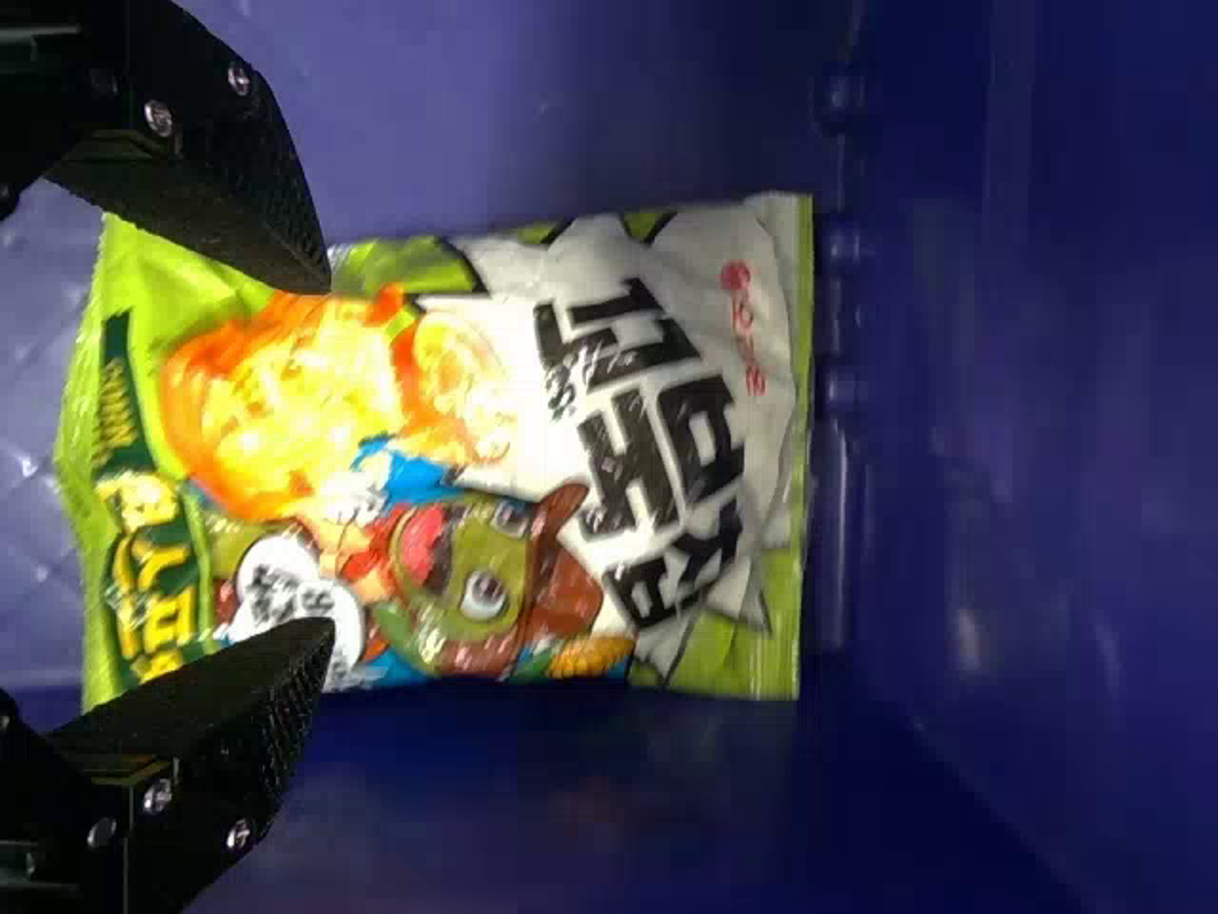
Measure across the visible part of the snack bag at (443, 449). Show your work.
Real size ≈ 23.3 cm
Endpoints: (56, 454), (807, 446)
Size in the image = √((807 − 56)² + (454 − 446)²) = 751 px
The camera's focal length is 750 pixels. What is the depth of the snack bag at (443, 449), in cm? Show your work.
Distance from the camera = focal length × real size ÷ size in the image = 750 × 23.3 ÷ 751 = 23.3 cm
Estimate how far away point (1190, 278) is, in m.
0.14
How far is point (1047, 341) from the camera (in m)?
0.18
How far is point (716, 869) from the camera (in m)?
0.18
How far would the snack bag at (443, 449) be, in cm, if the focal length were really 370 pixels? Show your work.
Distance from the camera = focal length × real size ÷ size in the image = 370 × 23.3 ÷ 751 = 11.5 cm
